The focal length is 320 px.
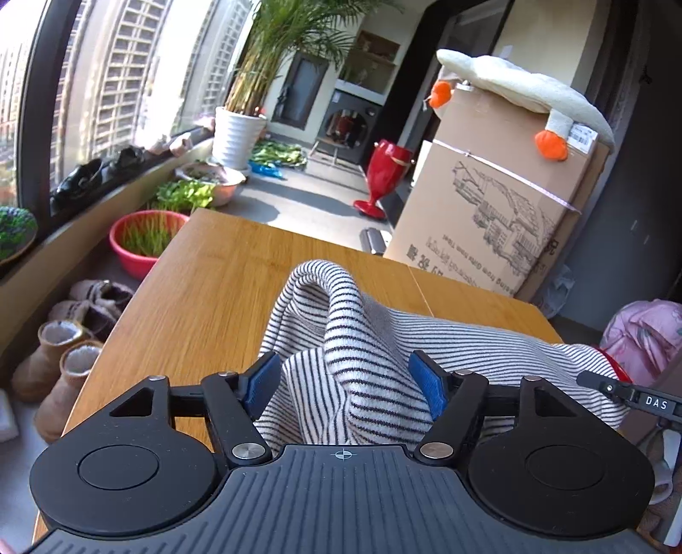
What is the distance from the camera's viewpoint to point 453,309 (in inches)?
13.77

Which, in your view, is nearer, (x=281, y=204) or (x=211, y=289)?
(x=211, y=289)

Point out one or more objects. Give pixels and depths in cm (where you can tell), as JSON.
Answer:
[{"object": "wooden table", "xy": [222, 273], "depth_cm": 25.5}, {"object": "striped garment", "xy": [367, 341]}]

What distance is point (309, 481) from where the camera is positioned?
0.169ft

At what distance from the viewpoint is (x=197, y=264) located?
250mm

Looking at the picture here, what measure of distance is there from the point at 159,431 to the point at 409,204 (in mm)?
1023

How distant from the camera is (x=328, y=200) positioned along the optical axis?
2.175m

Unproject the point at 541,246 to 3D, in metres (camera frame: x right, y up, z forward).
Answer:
(0.467, 0.086, 0.645)

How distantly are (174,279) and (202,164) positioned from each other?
1579 millimetres

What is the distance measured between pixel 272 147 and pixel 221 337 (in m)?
2.998

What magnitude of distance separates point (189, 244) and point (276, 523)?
0.894ft

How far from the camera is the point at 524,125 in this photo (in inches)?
24.78

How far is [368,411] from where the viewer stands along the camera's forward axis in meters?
0.114

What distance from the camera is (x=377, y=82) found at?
11.416 feet

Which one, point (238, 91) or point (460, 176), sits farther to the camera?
point (238, 91)

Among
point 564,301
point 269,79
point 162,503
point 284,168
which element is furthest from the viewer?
point 284,168

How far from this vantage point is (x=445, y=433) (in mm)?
67

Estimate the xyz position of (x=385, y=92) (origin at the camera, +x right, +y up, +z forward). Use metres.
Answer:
(0.537, 2.332, 3.424)
